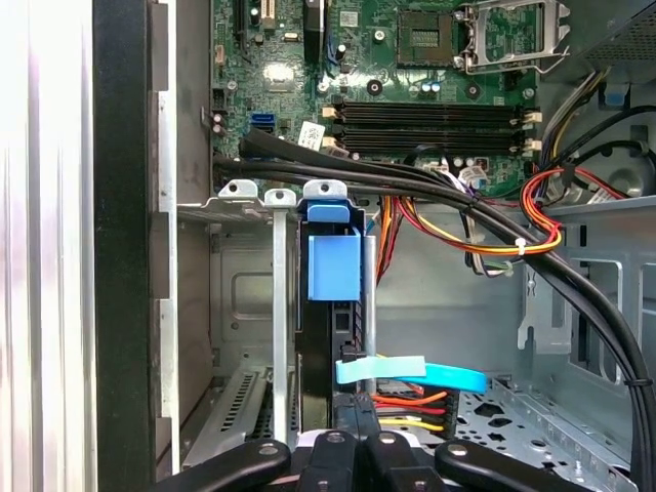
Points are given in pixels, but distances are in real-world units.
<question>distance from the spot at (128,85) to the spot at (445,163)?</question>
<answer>Approx. 21.2 cm.</answer>
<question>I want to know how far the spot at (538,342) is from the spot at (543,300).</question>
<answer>Approx. 2.9 cm.</answer>
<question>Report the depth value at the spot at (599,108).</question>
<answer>Approx. 31.8 cm.</answer>
